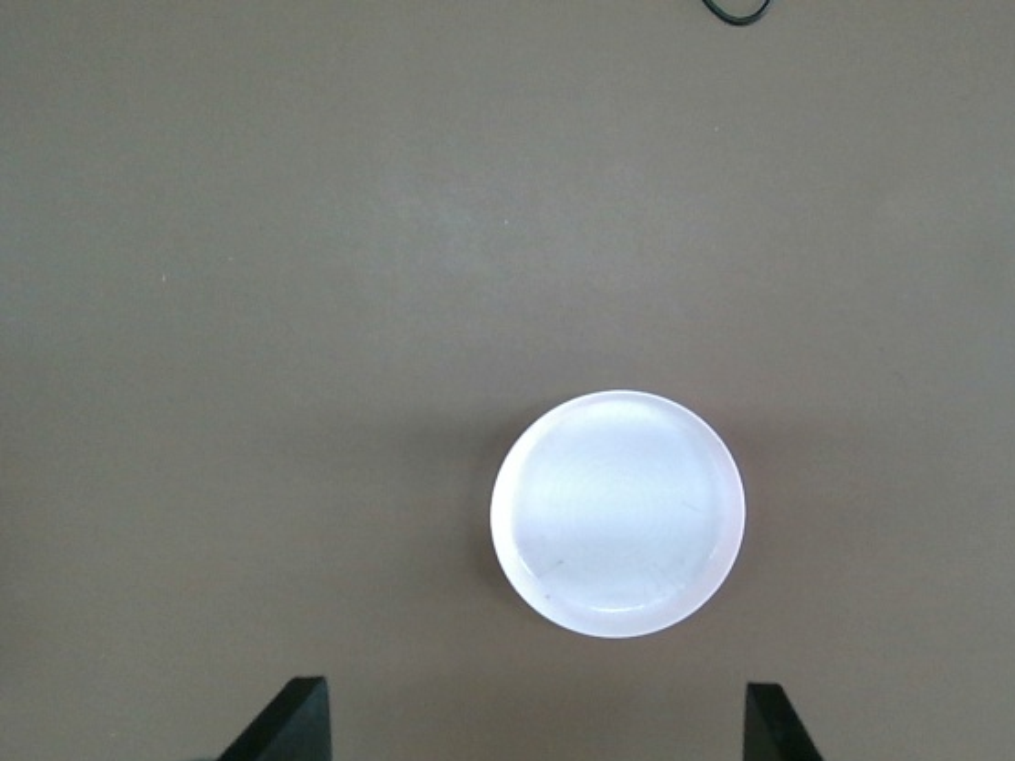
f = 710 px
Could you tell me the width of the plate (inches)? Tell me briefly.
Best guess: 7.3 inches.
